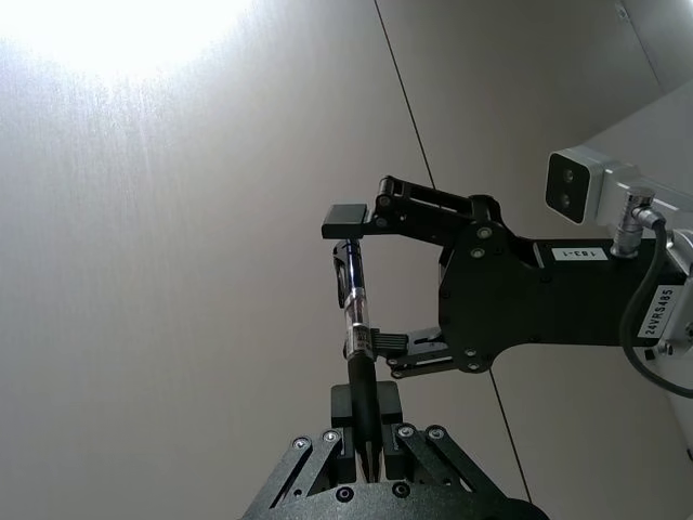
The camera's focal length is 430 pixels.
> Who's farther from the camera here, point (48, 430) or the pen at (354, 309)?
1) the pen at (354, 309)
2) point (48, 430)
2
> need distance point (393, 38) to the pen at (354, 309)
1) 16.9 centimeters
2) 33.2 centimeters
3) 65.4 centimeters
3
> Say how much deeper point (205, 374) sits than point (473, 480).
1) 30.1 centimeters
2) 57.0 centimeters
1
> is point (279, 147) closer than 22 centimeters to the camera
1) Yes
2) No
2
> Tell me how far it is between point (48, 430) and point (310, 419).
1) 16.2 centimeters
2) 23.5 centimeters
2
> How much greater is the camera distance to point (393, 38) than to point (226, 306)?
1) 12.9 centimeters
2) 25.0 centimeters
2
> Estimate the camera's range to point (310, 419).
1) 45.5 centimeters
2) 73.4 centimeters
1
> If you measured straight from point (279, 147) to point (473, 480) with a ruler, what would you get?
1) 12.0 centimeters
2) 30.3 centimeters
3) 19.1 centimeters
4) 48.0 centimeters
4
